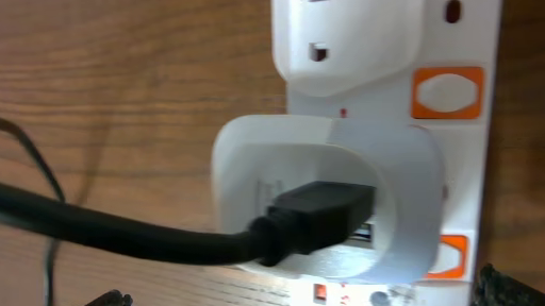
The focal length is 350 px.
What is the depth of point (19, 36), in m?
0.207
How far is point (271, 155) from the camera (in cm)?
9.2
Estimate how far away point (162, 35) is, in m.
0.168
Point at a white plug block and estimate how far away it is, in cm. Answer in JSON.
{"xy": [347, 41], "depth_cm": 10.8}
